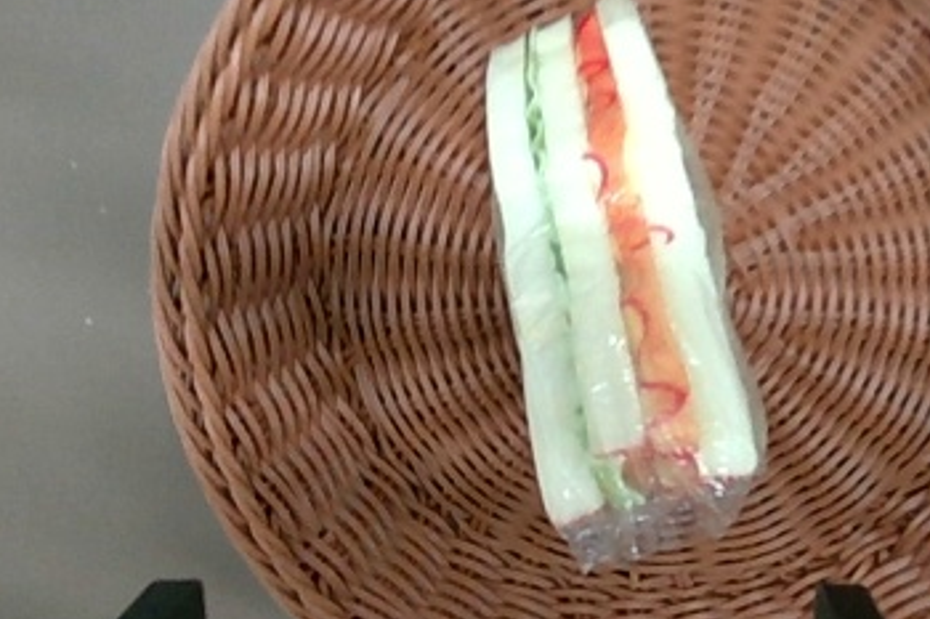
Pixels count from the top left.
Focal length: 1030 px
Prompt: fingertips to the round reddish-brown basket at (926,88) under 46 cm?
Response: Yes.

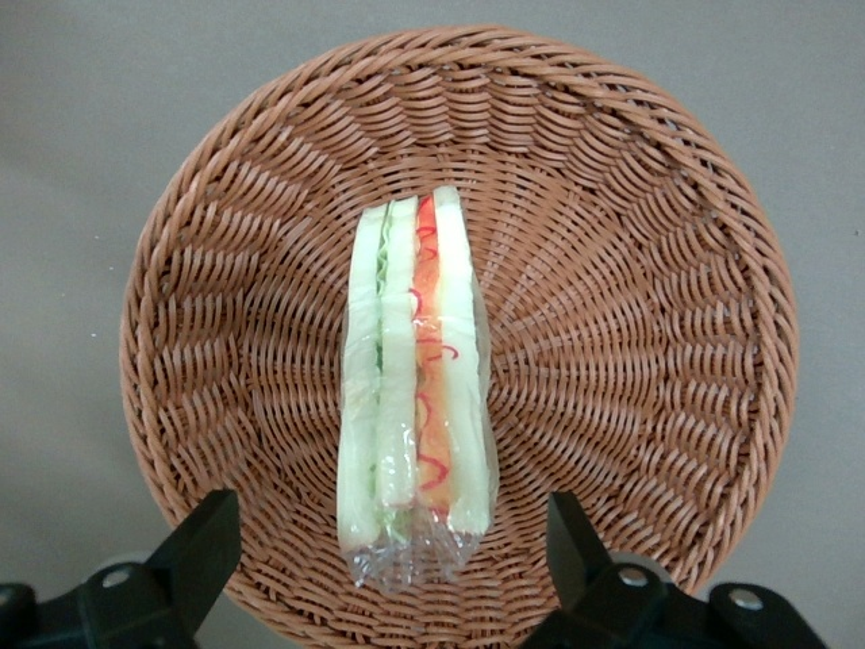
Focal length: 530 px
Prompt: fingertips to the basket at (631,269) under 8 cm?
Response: No.

